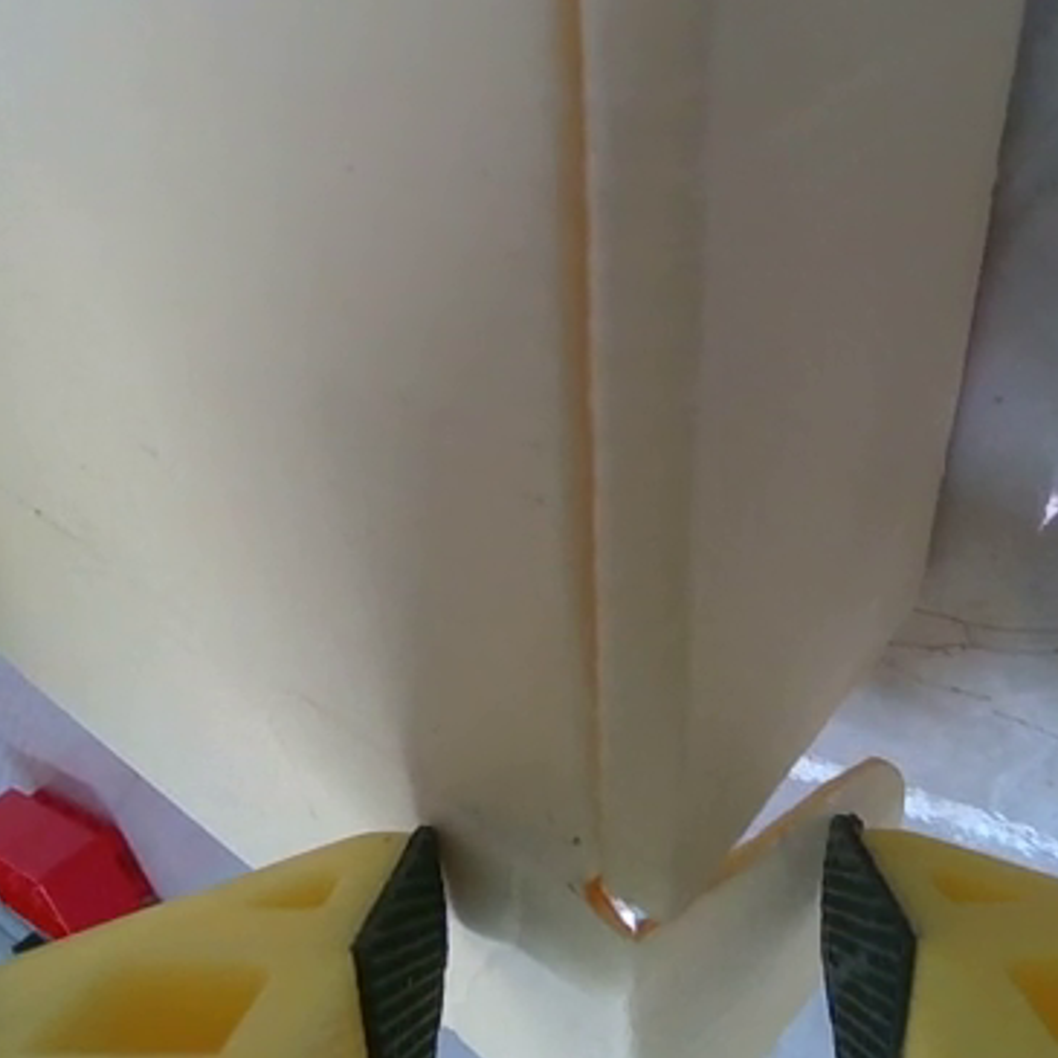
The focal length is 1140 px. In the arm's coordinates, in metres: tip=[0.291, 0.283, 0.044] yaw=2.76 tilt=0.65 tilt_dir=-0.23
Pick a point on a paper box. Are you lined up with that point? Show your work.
Paper box: pixel (282, 195)
Going straight down, the gripper lands at: (630, 888)
Error right in the image ≈ -0.020 m
Error up in the image ≈ 0.057 m
Image right, in the arm's axes = (cos(yaw), sin(yaw)) = (cos(2.76), sin(2.76)) = (-0.928, 0.372)
Image up, in the arm's axes = (-sin(yaw), cos(yaw)) = (-0.372, -0.928)
Move = error right × image right + error up × image up = -0.020 × (-0.928, 0.372) + 0.057 × (-0.372, -0.928) = (-0.003, -0.060) m
Goal = tip + move = (0.291, 0.283) + (-0.003, -0.060) = (0.288, 0.223) m
Length of the move = √((-0.003)² + (-0.060)²) = 0.060 m
Lined up (within 0.02 m)? 0.060 ≥ 0.02, so no
